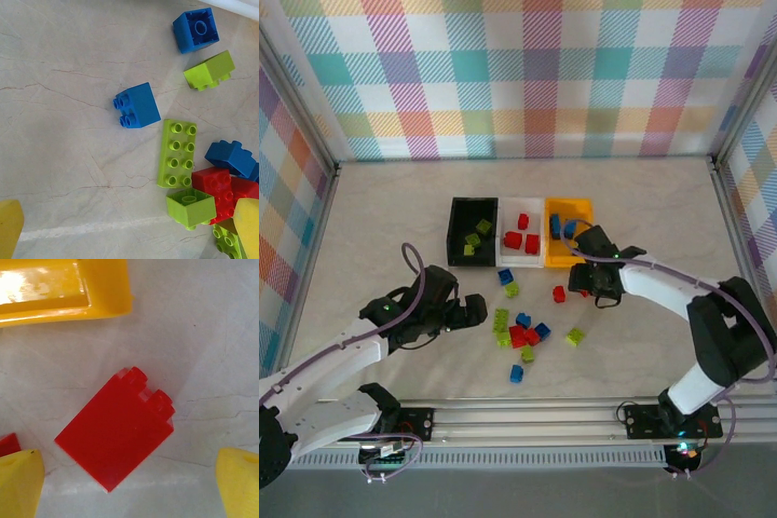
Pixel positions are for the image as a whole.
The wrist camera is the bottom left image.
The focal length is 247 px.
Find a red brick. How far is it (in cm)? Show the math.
Pixel: (115, 427)
Endpoints: (91, 399), (149, 454)
Apparent size = √((149 − 91)² + (454 − 399)²) = 80 px
Actual size ≈ 3.2 cm
Depth = focal length × actual size / apparent size = 247 × 3.2 / 80 = 9.9 cm
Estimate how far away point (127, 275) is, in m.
0.08
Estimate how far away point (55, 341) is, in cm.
12.8
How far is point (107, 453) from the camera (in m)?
0.10
